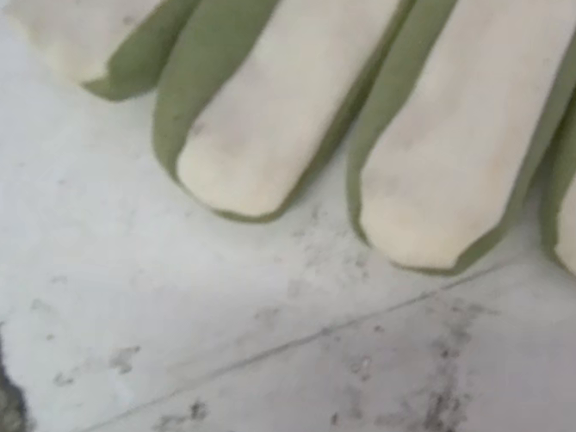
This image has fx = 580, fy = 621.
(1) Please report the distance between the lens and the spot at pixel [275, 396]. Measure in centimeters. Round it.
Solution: I'd estimate 11 cm.
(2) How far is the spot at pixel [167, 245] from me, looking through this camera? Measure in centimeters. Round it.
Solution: The depth is 12 cm.
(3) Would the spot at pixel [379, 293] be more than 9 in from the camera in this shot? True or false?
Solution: false
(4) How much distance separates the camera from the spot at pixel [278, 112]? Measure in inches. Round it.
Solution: Looks like 4 in.
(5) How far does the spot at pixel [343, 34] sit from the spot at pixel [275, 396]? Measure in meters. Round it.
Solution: Approximately 0.06 m.
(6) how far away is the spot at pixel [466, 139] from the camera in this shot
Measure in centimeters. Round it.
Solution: It's about 10 cm away.
